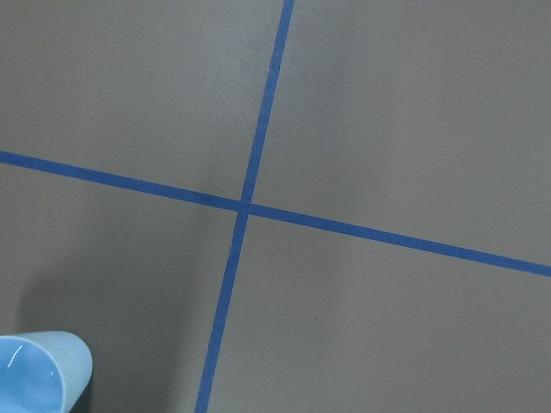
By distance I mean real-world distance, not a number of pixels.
[request] Kindly provide the distance between the spot at (361,151) and the spot at (426,399). A rough figure will do.
[reply] Approx. 236 mm.
[request] Estimate depth: the spot at (348,176). A rough figure will do.
[reply] Approx. 378 mm.
[request] Depth reading at the spot at (426,399)? A rough figure will do.
[reply] Approx. 359 mm.
[request] Guess how far the spot at (268,309) is from the lens. A rough figure will do.
[reply] Approx. 353 mm.
